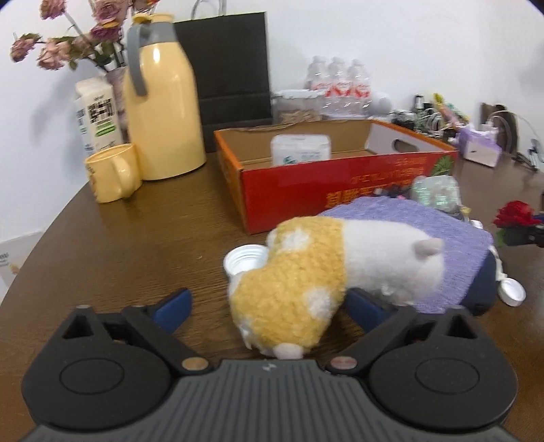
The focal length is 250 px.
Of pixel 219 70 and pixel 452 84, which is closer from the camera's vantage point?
pixel 219 70

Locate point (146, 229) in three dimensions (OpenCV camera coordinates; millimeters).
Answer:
(-153, 2, 287)

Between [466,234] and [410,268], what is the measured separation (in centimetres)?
8.7

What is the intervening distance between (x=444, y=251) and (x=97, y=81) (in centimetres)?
63.8

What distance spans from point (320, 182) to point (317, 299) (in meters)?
0.151

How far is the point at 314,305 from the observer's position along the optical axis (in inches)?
4.94

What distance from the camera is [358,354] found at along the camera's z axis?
64mm

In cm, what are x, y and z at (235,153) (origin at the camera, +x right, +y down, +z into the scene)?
(-6.3, -13.2, 43.5)

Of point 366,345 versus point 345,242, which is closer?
point 366,345

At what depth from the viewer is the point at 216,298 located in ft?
0.632

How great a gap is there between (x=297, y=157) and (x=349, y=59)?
60.1 cm

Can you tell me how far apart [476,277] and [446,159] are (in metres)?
0.230

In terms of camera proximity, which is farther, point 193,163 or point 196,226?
point 193,163

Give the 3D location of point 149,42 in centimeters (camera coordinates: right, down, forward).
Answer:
(-20.7, -31.5, 31.0)

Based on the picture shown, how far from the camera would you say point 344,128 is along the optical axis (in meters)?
0.472

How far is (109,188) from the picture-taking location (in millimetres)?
352

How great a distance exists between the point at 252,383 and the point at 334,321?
128 mm

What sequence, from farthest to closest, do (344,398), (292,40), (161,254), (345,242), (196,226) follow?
(292,40)
(196,226)
(161,254)
(345,242)
(344,398)

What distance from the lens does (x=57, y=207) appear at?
0.607m

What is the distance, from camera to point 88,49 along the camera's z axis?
33.8 centimetres

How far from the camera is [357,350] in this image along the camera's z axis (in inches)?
2.60

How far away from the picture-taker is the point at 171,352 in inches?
2.52

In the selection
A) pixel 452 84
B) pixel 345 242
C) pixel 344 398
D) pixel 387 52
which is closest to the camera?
pixel 344 398
